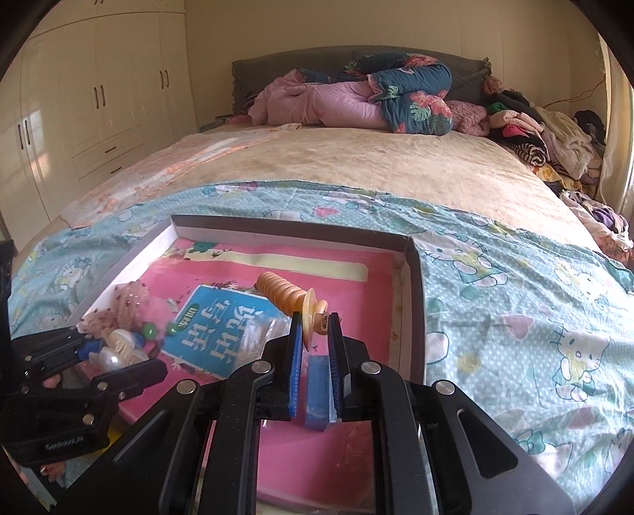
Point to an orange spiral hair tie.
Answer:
(283,295)

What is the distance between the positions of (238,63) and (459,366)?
2.520 metres

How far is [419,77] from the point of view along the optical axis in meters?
0.829

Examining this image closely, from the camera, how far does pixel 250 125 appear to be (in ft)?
4.452

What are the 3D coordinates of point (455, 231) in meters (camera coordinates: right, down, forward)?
(0.187, -0.039, 0.285)

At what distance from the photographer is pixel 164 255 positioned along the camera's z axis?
0.276 m

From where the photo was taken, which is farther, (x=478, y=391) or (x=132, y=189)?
(x=132, y=189)

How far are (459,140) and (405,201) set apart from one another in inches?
33.91

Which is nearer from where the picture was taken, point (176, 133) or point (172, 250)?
point (172, 250)

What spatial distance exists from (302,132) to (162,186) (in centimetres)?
63.2

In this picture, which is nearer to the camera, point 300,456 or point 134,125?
point 300,456

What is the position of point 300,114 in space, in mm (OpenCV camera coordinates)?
(-68, -713, 1044)

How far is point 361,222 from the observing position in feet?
1.029

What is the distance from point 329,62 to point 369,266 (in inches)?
76.34

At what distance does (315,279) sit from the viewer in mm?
231

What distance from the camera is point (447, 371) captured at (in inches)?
5.50

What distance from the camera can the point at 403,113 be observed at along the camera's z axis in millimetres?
854

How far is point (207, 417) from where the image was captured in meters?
0.062
